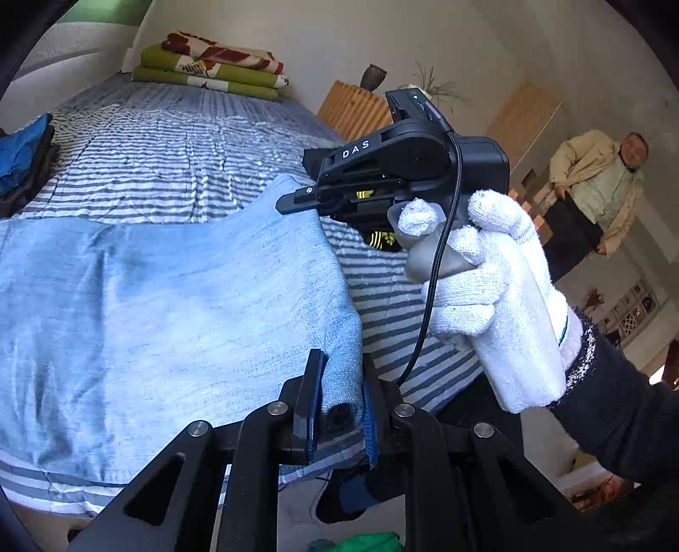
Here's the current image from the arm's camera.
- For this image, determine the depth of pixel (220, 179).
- Estimated at 392mm.
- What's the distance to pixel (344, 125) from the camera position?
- Estimated at 1106mm.
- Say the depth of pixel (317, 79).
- Roughly 1361mm from the viewpoint.
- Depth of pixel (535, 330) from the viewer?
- Somewhere near 119mm.
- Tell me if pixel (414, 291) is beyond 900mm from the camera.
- no
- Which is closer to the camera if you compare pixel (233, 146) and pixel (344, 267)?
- Pixel (344, 267) is in front.
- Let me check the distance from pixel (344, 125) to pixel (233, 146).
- I get 810mm.
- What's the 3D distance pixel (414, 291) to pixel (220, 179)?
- The distance is about 391mm.
